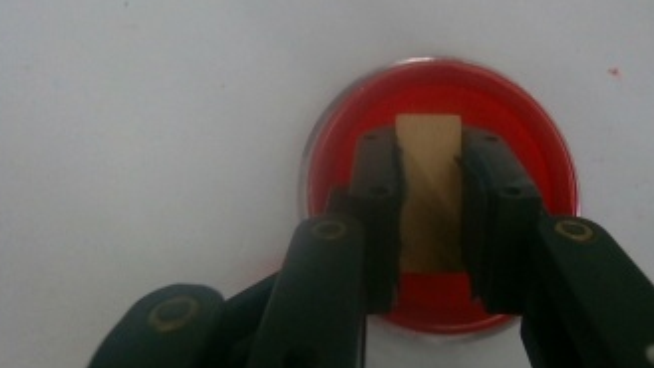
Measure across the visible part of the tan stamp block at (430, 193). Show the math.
Real size: about 3.5 cm
Endpoints: (429, 114), (431, 273)
Apparent size = sqrt((431 - 429)^2 + (273 - 114)^2) = 159 px
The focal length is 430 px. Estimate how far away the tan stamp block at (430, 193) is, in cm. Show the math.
Depth = focal length * real size / apparent size = 430 * 3.5 / 159 = 9.5 cm
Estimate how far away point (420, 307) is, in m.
0.110
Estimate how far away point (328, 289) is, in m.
0.060
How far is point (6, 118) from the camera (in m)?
0.123
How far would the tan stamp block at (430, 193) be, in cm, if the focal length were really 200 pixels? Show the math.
Depth = focal length * real size / apparent size = 200 * 3.5 / 159 = 4.4 cm
